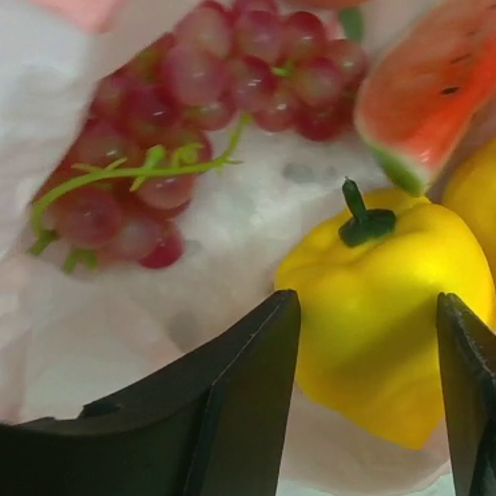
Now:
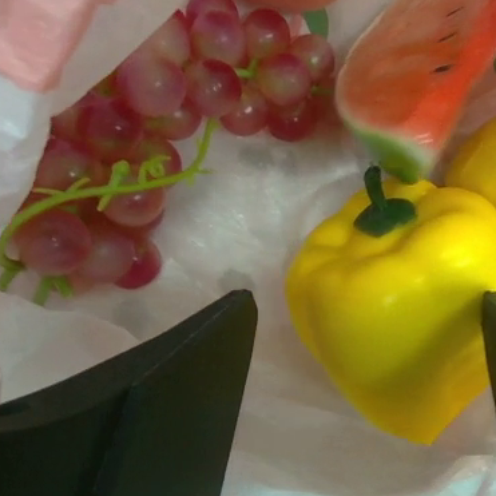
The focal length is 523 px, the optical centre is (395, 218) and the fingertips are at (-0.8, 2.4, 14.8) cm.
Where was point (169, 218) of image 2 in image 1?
[195, 205]
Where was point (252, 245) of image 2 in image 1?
[266, 240]
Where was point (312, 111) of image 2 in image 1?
[339, 114]
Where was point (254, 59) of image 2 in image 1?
[290, 59]
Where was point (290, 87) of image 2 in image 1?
[322, 89]
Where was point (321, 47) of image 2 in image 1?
[355, 53]
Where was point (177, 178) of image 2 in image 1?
[207, 167]
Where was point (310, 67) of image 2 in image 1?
[343, 71]
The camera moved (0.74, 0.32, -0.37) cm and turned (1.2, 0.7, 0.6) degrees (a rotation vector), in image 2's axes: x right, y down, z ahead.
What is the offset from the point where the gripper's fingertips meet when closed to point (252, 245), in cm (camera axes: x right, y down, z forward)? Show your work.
Same point in image 1: (266, 240)
Lens distortion: small
With the camera's turn undone = (266, 240) rotated by (-1.2, -0.7, -0.6) degrees = (259, 252)
Shift in x = 259 - 252 = 7 px, too small to triangulate
Estimated depth ≈ 19.9 cm
Right of the camera = (x - centre x) * depth / focal length = (252 - 395) * 19.9 / 523 = -5.4 cm
Down from the camera = (y - centre y) * depth / focal length = (245 - 218) * 19.9 / 523 = 1.0 cm
Offset = (right, down, depth) - fingertips = (-5.4, 1.0, 19.9) - (-0.8, 2.4, 14.8) = (-4.6, -1.4, 5.1) cm
Between the fingers? no
